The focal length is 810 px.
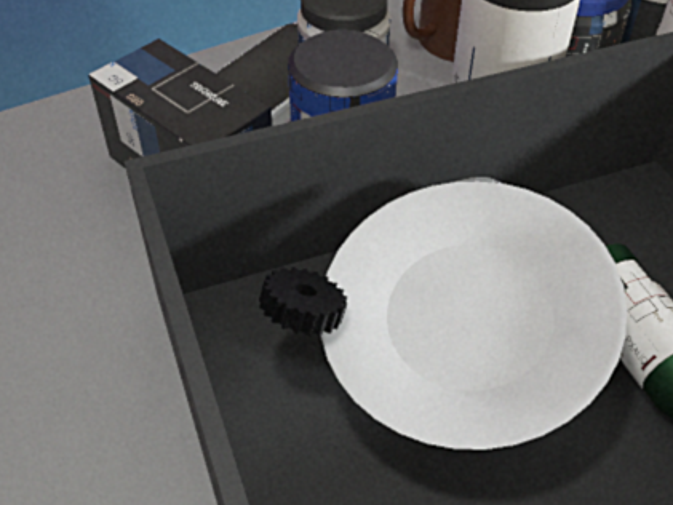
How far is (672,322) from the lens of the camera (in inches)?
18.55

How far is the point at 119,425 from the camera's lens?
1.581ft

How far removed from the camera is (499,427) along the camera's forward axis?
0.392 m

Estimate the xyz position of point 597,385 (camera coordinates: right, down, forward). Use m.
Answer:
(0.124, 0.064, 0.392)

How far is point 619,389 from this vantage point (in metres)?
0.496

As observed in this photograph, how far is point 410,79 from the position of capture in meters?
0.704

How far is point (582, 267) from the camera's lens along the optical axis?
1.418 ft

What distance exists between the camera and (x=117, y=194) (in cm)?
60.9

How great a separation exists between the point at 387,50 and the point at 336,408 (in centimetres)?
23.9

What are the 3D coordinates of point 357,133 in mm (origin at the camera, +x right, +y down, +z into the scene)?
(13, -73, 494)

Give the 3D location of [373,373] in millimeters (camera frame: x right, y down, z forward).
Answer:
(19, 62, 421)

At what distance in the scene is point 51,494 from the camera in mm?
454

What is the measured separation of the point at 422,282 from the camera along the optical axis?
1.490 feet

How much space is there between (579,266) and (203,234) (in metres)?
0.226
